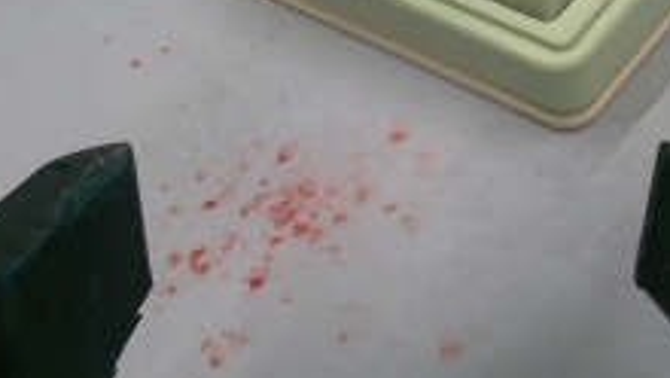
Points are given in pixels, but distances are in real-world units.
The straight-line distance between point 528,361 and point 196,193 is ten centimetres.
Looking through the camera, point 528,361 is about twelve centimetres away.
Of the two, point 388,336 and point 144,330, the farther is point 144,330.
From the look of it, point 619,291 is twelve centimetres from the camera.
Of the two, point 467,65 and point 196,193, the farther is point 196,193.
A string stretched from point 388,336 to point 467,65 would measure seven centimetres.
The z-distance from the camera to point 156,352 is sixteen centimetres.
